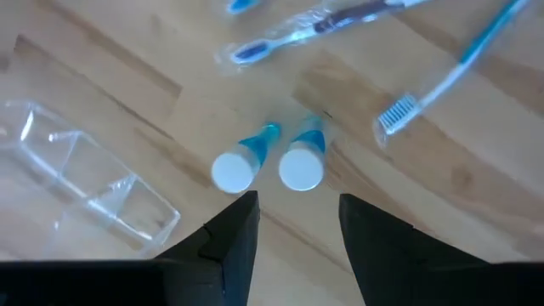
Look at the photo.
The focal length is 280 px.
1. Should the robot move its gripper left or right to get away from the cap near (236, 165)?
right
2. From the white-capped blue bottle near (303, 158) to the cap near (236, 165): what is the 3D move in camera-relative left/right, up/down and forward/back? Use cm.
left 3.5, down 0.4, forward 0.6
